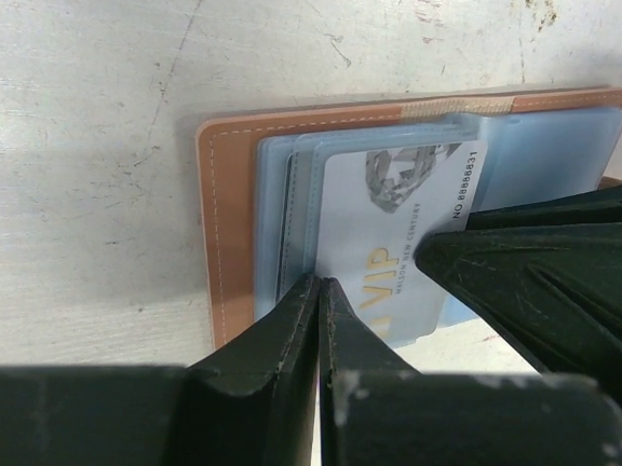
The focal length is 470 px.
What's the depth to the card holder at pixel (x=227, y=216)? A rough figure will do.
13 cm
Find the depth of the white VIP card at pixel (x=388, y=228). A rough figure will do.
15 cm
How far is it from the card holder at pixel (x=227, y=216) over to the white VIP card at pixel (x=388, y=228)? A rough figure will do.
5 cm
How much distance separates the camera from the spot at pixel (x=558, y=424)? A rough figure will do.
3 cm
What is the depth value of the spot at pixel (x=251, y=205)? A rough figure will do.
13 cm
For this image, determine the depth of the spot at pixel (x=55, y=158). A rough figure will do.
11 cm
What depth does the camera see the spot at pixel (x=408, y=156) at? A rough figure will do.
14 cm
For this image, determine the depth of the spot at pixel (x=314, y=270). A rough figure will do.
15 cm
